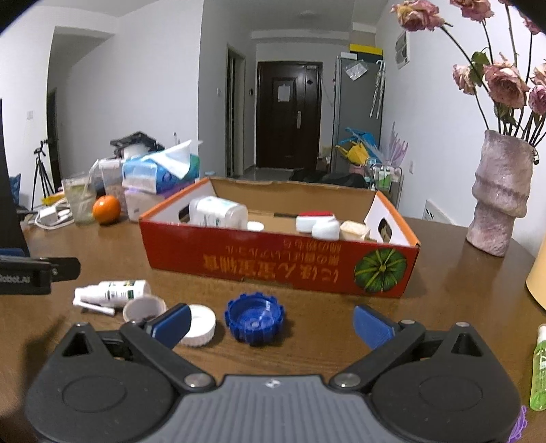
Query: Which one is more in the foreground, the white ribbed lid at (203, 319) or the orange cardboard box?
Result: the white ribbed lid
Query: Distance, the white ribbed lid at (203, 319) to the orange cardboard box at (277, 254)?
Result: 10.0 centimetres
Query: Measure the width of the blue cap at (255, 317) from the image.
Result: 5.1 centimetres
